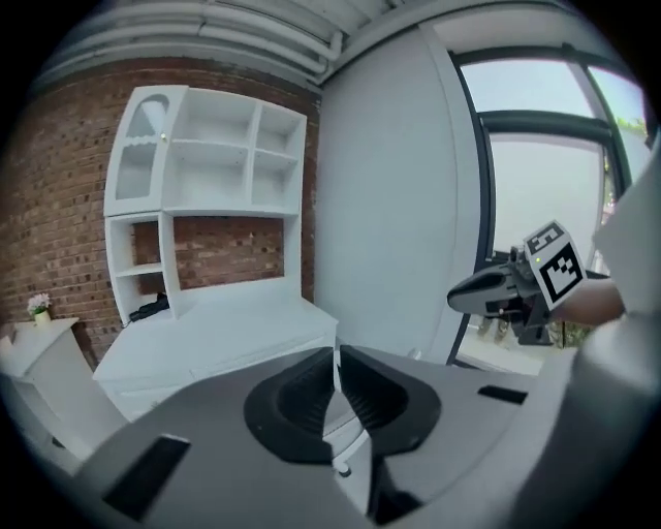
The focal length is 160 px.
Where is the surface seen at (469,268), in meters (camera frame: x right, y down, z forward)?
(0.558, 0.013, 0.506)

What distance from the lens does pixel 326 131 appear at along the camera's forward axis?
1.07m

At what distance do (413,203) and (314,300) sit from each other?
1149 millimetres

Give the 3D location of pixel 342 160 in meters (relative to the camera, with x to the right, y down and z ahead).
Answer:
(0.080, -0.746, 0.986)

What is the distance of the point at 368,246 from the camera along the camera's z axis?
0.91 meters

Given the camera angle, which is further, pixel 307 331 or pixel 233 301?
pixel 233 301

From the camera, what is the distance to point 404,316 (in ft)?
2.49

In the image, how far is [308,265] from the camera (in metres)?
1.35

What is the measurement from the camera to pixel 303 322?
0.68 meters

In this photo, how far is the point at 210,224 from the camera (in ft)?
2.69

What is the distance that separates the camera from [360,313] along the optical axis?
1005 mm

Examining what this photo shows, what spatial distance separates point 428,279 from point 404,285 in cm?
13.0

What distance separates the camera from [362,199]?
2.966 ft

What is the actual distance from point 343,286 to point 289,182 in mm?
802

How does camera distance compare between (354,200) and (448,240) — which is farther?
(354,200)

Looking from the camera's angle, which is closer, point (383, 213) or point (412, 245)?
point (412, 245)

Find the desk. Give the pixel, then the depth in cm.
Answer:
(216,336), 50.7 cm

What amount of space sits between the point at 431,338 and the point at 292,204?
1.06m
